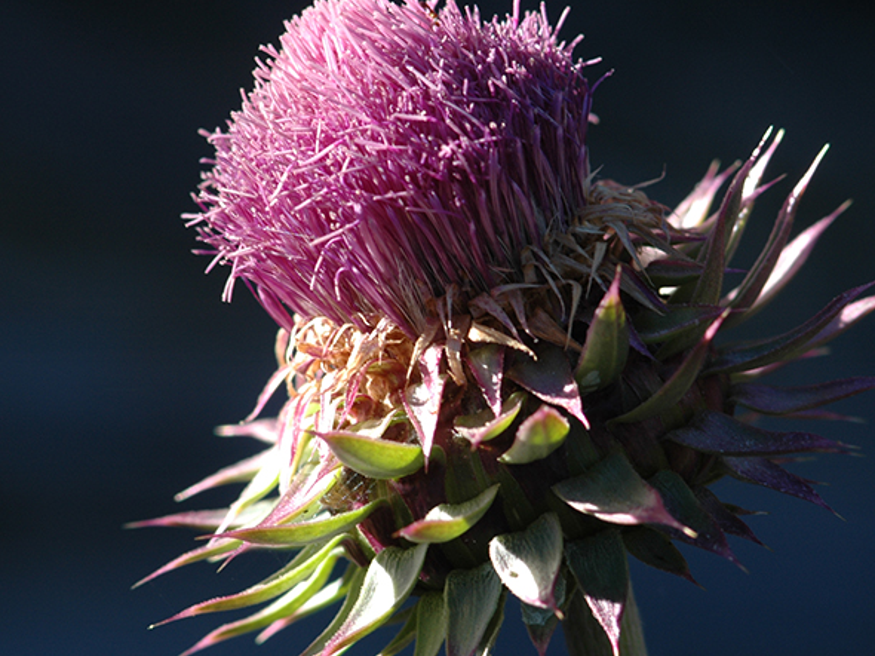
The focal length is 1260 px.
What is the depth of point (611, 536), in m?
0.09
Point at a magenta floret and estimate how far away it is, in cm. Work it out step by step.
Location: (395, 158)
Opposite edges: (208, 244), (582, 71)
Span in the image = √((582 − 208)² + (244 − 71)²) = 412 px
Actual span ≈ 3.1 cm
Distance = focal length × actual span / span in the image = 1260 × 3.1 / 412 = 9.5 cm
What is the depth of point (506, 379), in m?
0.09
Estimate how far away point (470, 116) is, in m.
0.09
